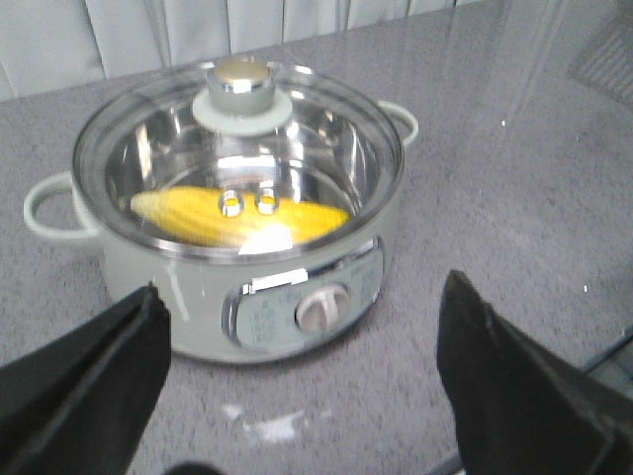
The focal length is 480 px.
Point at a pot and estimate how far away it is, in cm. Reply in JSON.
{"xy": [249, 277], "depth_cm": 28.6}
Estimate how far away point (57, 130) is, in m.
0.597
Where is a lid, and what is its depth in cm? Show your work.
Pixel: (260, 139)
Endpoints: (73, 173), (401, 149)
Size in pixels = √((401 − 73)² + (173 − 149)²) = 329 px
True size ≈ 22.7 cm
Distance = focal length × true size / size in pixels = 480 × 22.7 / 329 = 33.1 cm
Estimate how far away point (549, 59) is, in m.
0.788
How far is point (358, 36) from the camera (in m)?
0.834
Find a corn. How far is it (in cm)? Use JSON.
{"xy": [188, 212], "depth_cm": 37.0}
